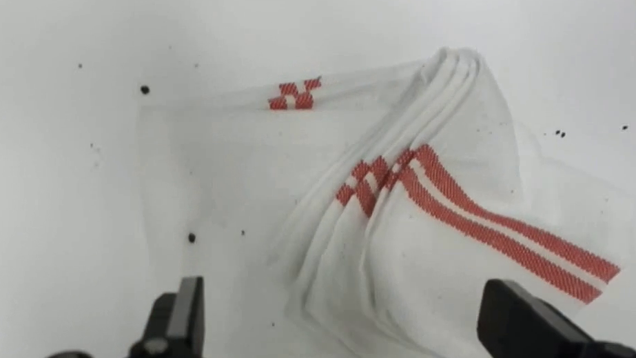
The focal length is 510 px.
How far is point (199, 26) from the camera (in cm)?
27.2
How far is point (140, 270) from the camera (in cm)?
29.0
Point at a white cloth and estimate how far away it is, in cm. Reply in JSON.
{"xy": [439, 209], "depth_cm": 27.4}
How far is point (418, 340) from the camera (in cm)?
27.4
